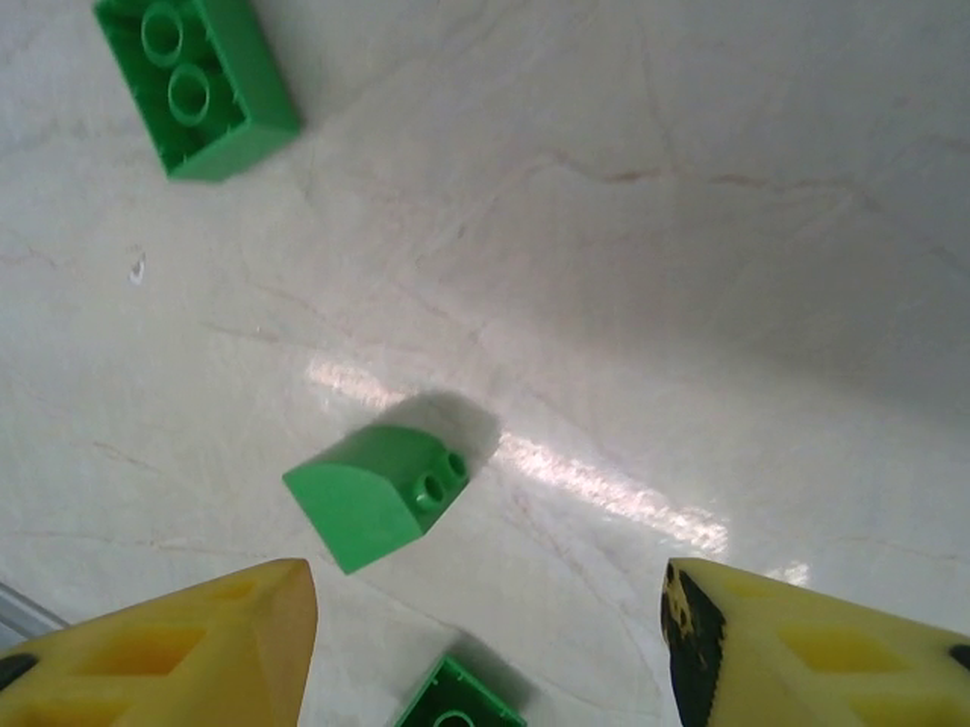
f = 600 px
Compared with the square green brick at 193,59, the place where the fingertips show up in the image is lower.
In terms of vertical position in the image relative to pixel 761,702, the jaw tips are further up.
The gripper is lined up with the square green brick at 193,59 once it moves 7cm left and 8cm up.
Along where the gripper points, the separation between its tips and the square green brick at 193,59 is 10cm.
